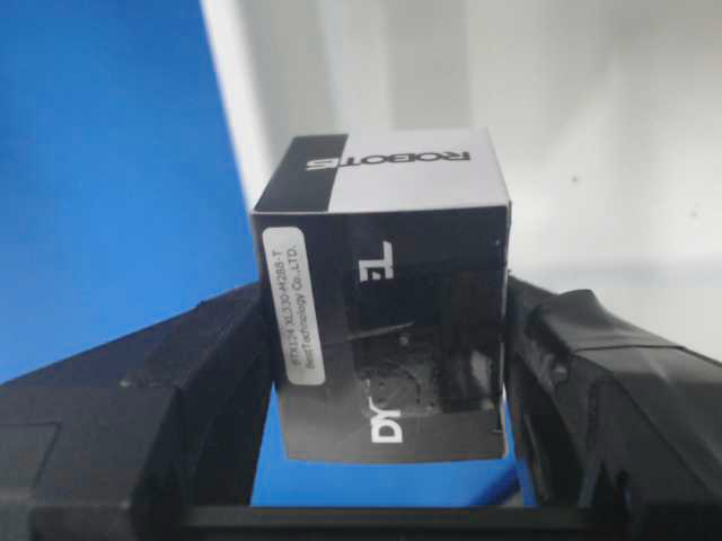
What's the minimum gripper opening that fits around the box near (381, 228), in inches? 1.8
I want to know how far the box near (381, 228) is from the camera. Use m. 0.128
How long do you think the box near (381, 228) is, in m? 0.070
